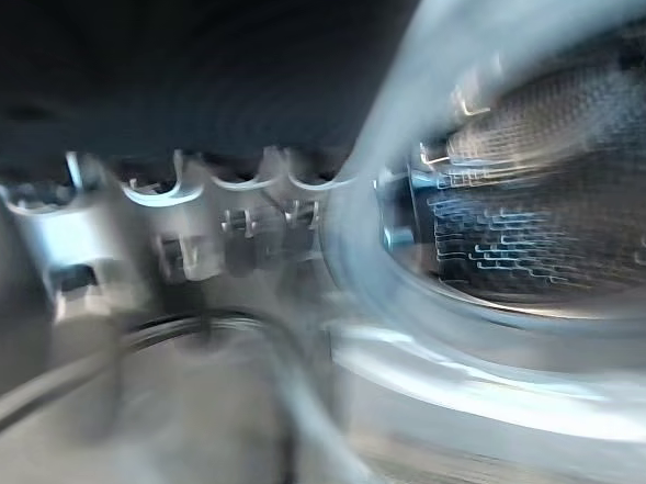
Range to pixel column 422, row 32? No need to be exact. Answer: 11 centimetres.
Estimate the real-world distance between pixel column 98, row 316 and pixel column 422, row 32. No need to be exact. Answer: 13 centimetres.
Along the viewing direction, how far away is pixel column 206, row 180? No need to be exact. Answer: 10 centimetres.
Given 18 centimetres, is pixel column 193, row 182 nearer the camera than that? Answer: Yes.
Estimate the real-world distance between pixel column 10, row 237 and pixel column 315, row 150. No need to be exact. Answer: 9 centimetres.
